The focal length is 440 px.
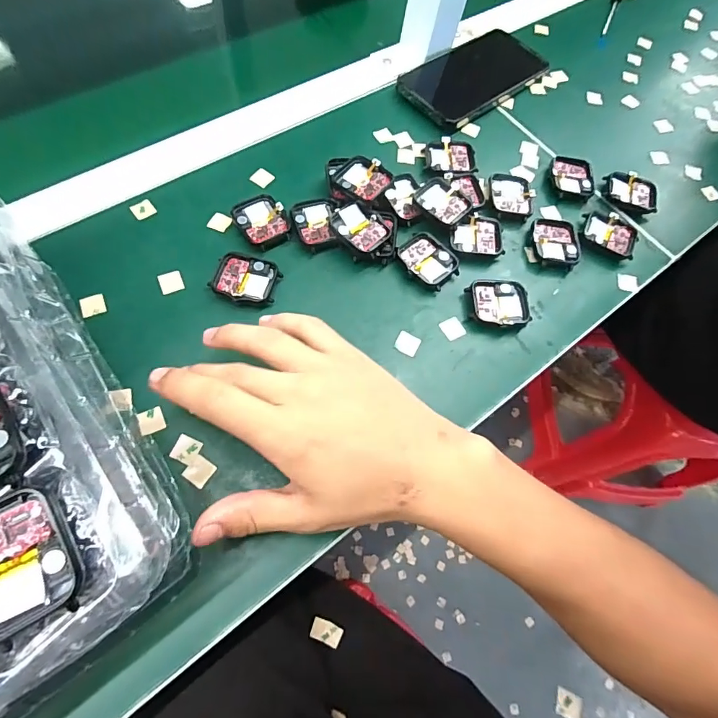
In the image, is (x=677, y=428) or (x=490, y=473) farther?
(x=677, y=428)

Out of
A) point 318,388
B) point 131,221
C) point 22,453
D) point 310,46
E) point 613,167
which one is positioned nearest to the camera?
point 22,453

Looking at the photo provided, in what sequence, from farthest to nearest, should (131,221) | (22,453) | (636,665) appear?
(131,221), (636,665), (22,453)

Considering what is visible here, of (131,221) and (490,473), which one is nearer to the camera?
(490,473)

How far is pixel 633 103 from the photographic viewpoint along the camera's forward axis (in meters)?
0.458

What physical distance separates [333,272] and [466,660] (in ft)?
2.909

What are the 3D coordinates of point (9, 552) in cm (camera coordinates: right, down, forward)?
(-12.3, 6.7, 15.7)

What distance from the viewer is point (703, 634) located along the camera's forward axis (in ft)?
0.866

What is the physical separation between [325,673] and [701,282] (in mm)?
630

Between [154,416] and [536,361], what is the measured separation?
26.8 centimetres

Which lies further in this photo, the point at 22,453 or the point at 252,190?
the point at 252,190

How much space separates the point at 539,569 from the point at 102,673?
237 millimetres

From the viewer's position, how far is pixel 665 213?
0.404m

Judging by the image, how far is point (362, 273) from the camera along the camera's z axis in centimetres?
34.1

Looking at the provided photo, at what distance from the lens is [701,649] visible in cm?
25.9

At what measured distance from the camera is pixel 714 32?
526 mm

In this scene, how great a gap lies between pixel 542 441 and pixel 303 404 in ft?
2.852

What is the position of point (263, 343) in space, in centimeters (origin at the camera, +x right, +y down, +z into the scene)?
(-5.5, -1.0, 25.3)

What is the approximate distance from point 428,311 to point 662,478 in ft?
3.427

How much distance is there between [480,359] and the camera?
0.329m

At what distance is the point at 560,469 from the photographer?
3.109 ft

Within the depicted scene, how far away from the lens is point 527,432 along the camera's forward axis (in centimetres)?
106.7

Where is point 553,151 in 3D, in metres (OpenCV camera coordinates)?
(0.183, -0.198, 0.414)
